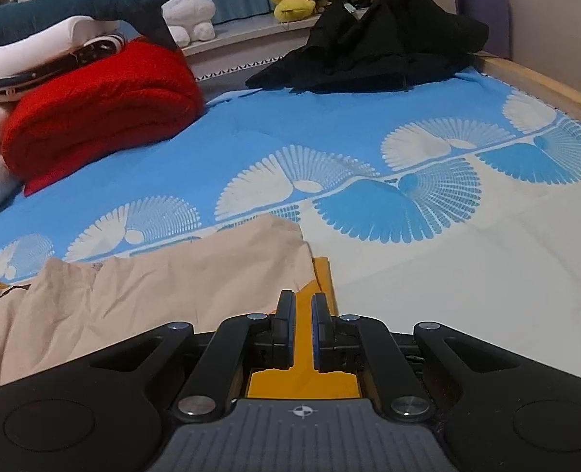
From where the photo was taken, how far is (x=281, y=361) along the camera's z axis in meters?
0.096

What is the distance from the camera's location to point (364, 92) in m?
0.871

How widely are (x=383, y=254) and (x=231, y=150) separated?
43.8 cm

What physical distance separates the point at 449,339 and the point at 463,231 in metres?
0.395

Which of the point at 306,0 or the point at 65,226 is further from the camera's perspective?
the point at 306,0

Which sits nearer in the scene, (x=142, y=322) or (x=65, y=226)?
(x=142, y=322)

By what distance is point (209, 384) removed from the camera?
0.066 meters

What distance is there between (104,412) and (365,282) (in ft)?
1.227

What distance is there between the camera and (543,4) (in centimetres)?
82.7

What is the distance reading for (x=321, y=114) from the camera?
800 millimetres

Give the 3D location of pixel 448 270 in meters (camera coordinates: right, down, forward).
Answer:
(0.182, 0.041, 0.392)

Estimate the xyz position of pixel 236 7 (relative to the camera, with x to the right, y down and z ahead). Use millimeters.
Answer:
(-303, -1212, 1650)

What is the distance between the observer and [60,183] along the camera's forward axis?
832 millimetres

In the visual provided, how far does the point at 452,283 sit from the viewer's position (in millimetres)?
377

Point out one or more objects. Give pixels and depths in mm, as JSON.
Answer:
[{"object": "rolled red blanket", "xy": [104, 109], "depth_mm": 772}, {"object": "bed", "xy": [477, 278], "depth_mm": 374}, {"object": "garment", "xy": [153, 287], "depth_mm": 358}]

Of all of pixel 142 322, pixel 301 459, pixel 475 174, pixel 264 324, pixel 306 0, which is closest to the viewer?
pixel 301 459

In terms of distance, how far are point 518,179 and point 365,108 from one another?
0.409m

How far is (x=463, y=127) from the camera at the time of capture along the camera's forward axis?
2.084 ft
